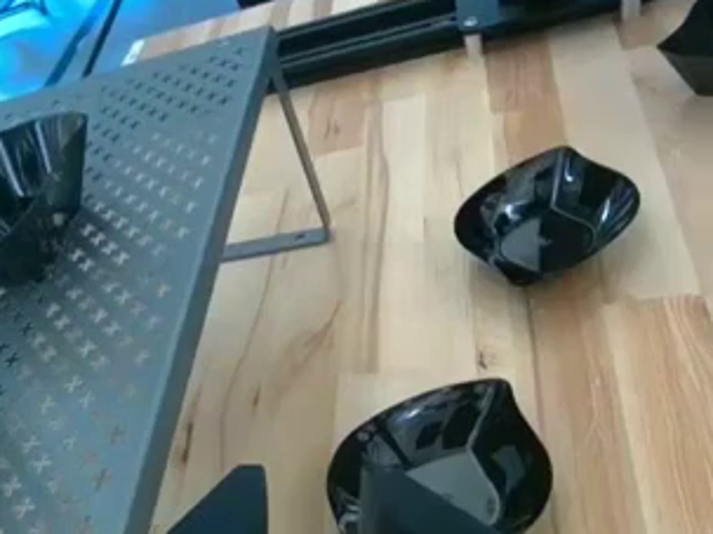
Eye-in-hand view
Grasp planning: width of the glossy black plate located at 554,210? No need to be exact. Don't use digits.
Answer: three inches
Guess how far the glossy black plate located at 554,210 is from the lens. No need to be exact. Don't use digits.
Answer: sixteen inches
